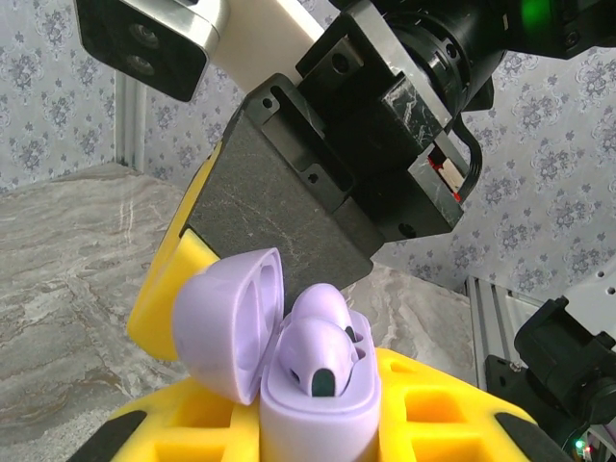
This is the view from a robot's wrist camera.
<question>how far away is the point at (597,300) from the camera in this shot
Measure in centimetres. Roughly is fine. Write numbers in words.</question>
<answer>Thirty-two centimetres.</answer>
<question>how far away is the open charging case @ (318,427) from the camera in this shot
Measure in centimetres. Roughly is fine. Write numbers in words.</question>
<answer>Five centimetres.</answer>
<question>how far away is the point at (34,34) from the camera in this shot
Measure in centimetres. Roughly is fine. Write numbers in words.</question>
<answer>Fifty-six centimetres.</answer>
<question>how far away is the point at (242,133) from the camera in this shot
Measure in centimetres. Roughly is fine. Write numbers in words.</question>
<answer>Ten centimetres.</answer>
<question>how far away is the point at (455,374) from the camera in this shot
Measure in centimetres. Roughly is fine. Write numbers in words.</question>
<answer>Forty-five centimetres.</answer>
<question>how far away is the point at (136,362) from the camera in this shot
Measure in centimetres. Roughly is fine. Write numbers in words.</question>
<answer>Thirty-six centimetres.</answer>
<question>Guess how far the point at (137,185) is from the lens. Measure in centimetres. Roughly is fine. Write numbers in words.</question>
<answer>Sixty-eight centimetres.</answer>
